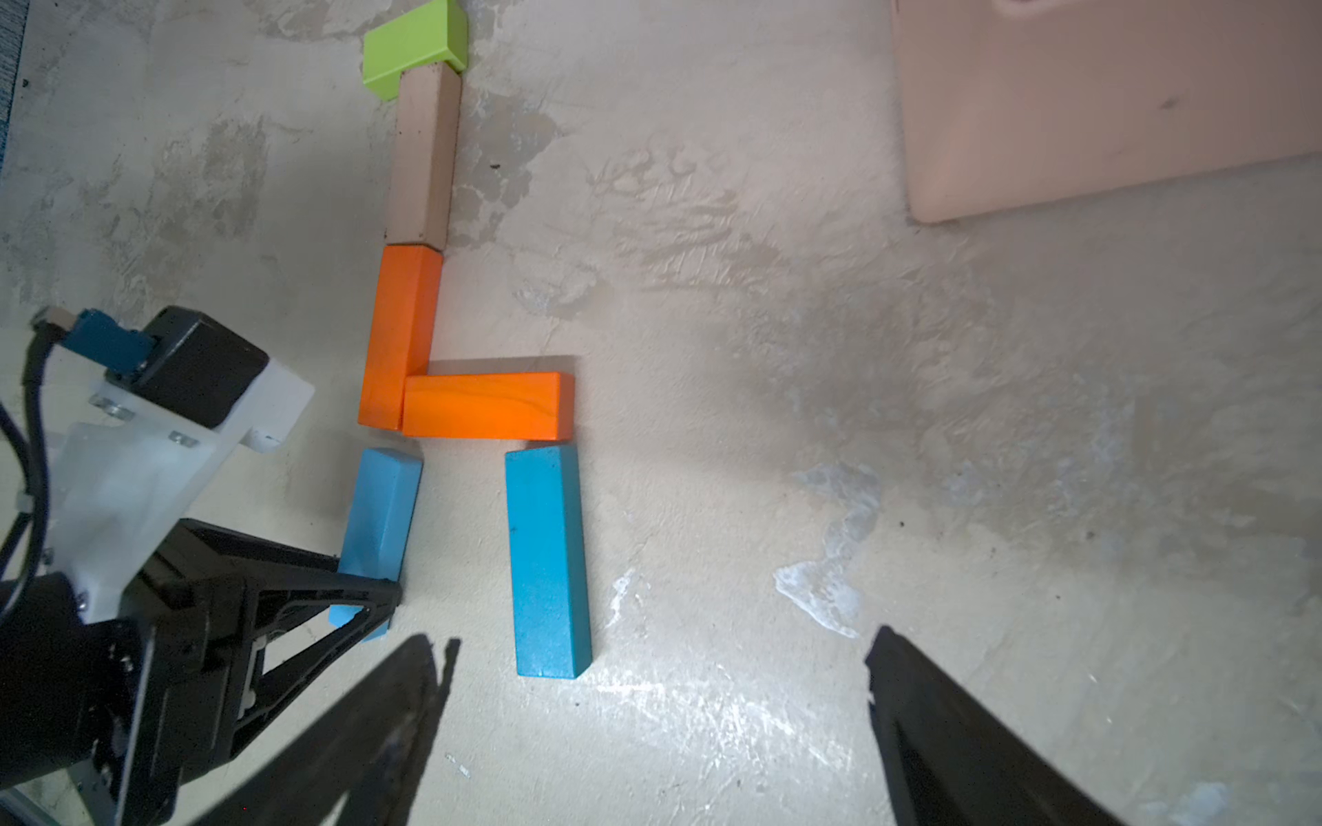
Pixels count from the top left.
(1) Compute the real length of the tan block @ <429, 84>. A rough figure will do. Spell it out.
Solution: ninety-three millimetres
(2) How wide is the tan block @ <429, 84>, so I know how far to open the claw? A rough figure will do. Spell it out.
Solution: thirty-three millimetres
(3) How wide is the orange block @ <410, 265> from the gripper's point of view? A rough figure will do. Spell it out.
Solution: thirty-one millimetres
